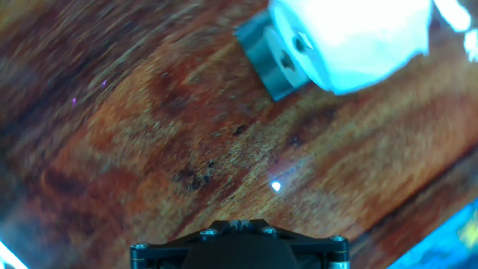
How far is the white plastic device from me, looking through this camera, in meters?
0.305 metres.
